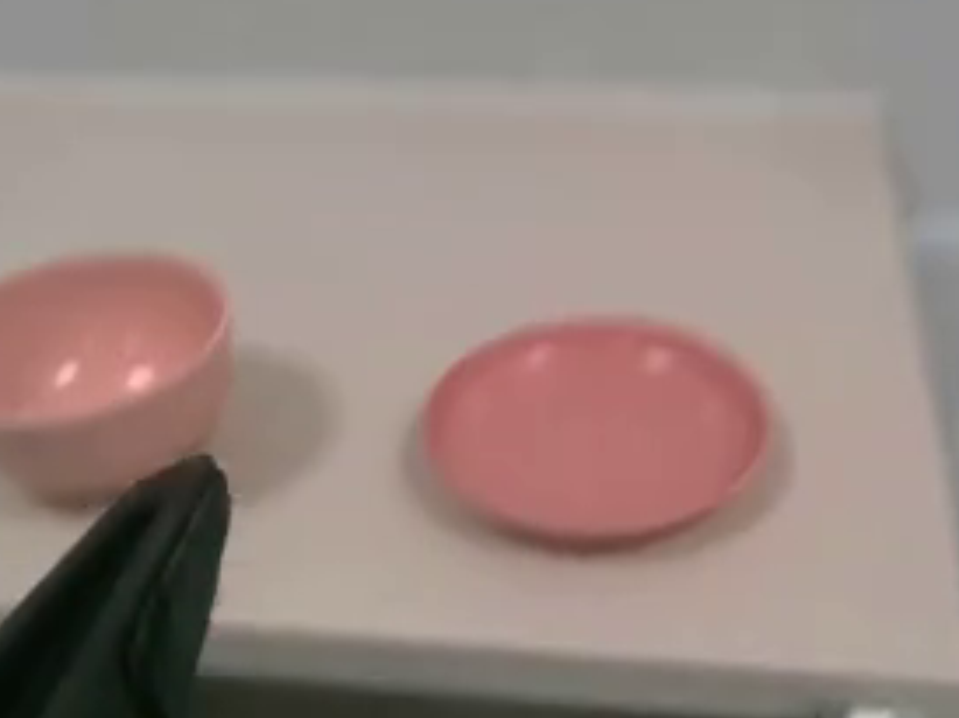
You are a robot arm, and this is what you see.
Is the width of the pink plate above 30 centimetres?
no
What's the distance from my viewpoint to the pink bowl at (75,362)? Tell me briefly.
I'd say 59.8 centimetres.
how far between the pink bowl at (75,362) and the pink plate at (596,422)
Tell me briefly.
Roughly 27.4 centimetres in a straight line.
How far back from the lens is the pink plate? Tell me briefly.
Somewhere near 59.5 centimetres.
